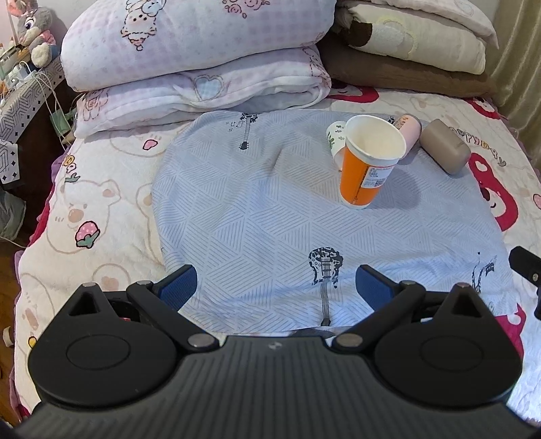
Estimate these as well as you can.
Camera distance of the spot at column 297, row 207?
15.8 in from the camera.
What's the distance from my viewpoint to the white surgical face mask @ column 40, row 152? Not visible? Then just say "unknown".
unknown
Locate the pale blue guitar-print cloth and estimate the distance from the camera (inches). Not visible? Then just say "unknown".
column 257, row 209, 15.6 in
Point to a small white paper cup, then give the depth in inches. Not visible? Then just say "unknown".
column 335, row 138, 16.5 in
